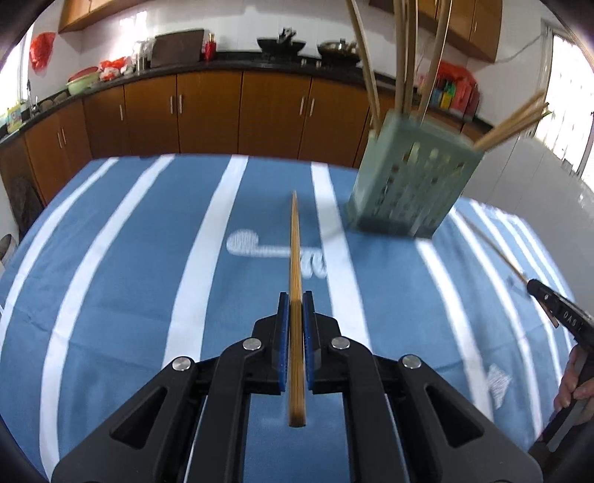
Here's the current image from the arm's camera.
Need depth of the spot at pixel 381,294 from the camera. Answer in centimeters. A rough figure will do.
20
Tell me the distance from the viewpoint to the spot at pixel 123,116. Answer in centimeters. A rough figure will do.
94
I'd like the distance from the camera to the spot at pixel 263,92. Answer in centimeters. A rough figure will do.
105
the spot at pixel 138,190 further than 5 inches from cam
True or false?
true
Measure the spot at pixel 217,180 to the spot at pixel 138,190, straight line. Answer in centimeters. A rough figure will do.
12
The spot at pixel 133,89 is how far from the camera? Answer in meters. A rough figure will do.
0.85
